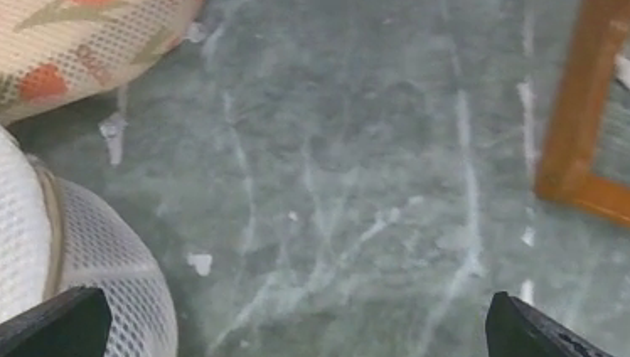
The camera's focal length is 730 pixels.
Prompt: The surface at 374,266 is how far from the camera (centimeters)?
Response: Roughly 38.5 cm.

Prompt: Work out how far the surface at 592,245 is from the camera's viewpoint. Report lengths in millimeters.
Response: 411 mm from the camera.

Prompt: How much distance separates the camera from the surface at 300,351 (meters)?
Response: It's roughly 0.370 m from the lens.

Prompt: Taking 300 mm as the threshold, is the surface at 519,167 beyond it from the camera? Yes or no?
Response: Yes

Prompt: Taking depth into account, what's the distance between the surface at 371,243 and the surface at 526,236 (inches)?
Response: That's roughly 3.5 in.

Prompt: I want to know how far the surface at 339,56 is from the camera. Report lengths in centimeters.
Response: 40.2 cm, roughly.

